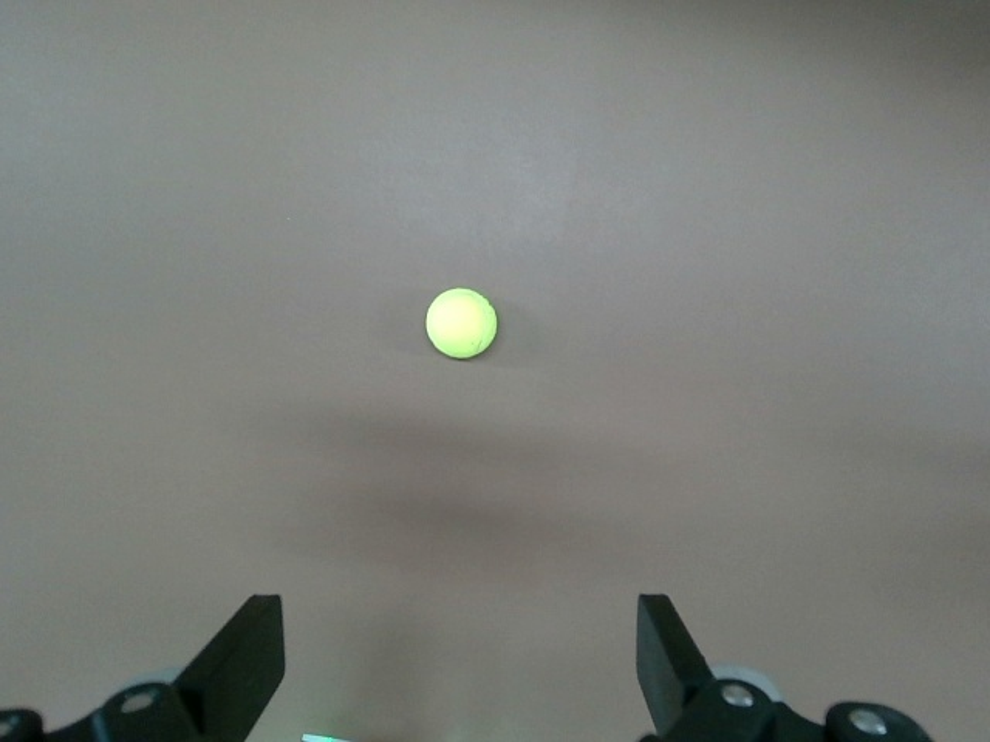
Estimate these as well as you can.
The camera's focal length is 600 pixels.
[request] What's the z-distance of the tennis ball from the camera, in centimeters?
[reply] 55.7
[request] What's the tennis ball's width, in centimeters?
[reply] 6.6
